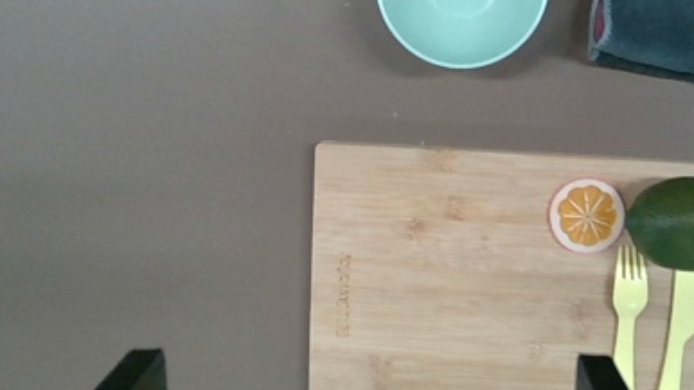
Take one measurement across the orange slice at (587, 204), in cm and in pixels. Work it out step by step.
True size ≈ 5.7 cm
Edges: (587, 178), (587, 252)
Size in pixels = 252 - 178 = 74 px
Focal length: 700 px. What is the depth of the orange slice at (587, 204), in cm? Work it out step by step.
Distance from the camera = focal length × true size / size in pixels = 700 × 5.7 / 74 = 53.9 cm
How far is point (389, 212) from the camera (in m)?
0.539
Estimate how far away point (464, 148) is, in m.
0.542
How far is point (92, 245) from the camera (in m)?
0.570
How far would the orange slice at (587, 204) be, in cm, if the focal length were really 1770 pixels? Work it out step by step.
Distance from the camera = focal length × true size / size in pixels = 1770 × 5.7 / 74 = 136.3 cm
